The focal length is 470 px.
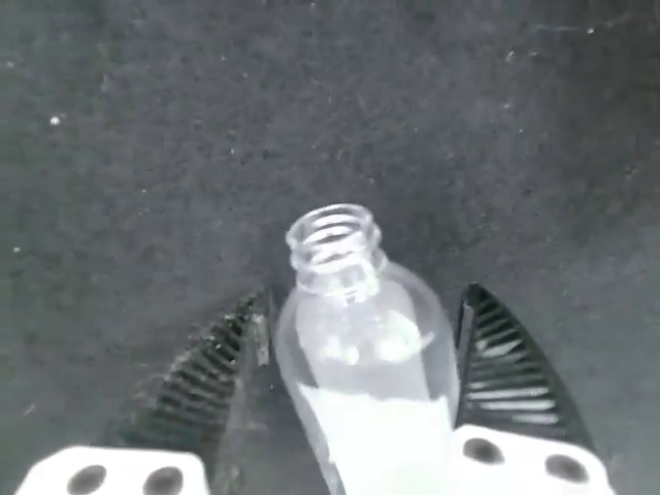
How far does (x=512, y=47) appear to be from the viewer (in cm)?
11.1

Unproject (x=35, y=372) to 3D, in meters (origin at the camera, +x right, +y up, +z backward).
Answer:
(-0.080, -0.036, -0.129)

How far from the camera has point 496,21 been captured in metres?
0.11

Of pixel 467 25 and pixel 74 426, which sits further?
pixel 74 426

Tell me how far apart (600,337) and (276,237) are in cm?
11.7

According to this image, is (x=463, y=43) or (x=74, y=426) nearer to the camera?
(x=463, y=43)

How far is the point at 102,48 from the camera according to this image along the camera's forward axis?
98 millimetres

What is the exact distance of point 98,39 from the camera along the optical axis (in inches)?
3.82

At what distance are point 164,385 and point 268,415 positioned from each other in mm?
65

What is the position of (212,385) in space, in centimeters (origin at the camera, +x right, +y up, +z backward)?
(-2.3, -2.9, -9.6)

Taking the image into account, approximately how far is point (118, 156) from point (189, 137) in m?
0.02

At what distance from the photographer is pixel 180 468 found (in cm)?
7.5

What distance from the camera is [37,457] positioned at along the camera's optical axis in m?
0.14

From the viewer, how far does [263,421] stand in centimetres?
15.2

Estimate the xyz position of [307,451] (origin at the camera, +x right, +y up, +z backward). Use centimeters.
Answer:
(-0.6, -7.2, -16.2)

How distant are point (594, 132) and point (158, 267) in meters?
0.12

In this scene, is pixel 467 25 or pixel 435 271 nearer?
pixel 467 25

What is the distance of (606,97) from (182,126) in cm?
10.7

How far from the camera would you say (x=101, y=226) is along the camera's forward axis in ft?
0.38

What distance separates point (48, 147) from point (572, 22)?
124 mm

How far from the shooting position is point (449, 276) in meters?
0.14
